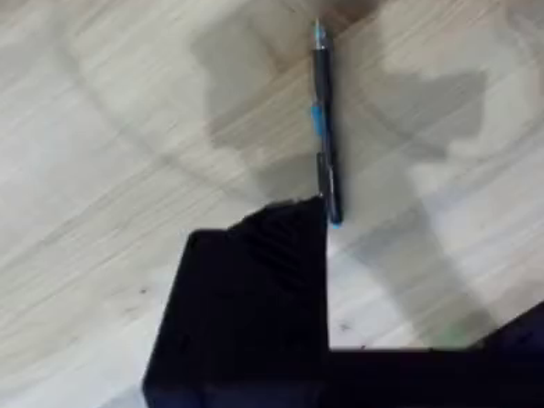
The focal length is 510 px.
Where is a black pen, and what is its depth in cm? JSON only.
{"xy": [322, 110], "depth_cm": 34.2}
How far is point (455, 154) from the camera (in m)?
0.38
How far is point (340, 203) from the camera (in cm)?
37.4
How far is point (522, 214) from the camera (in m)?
0.40
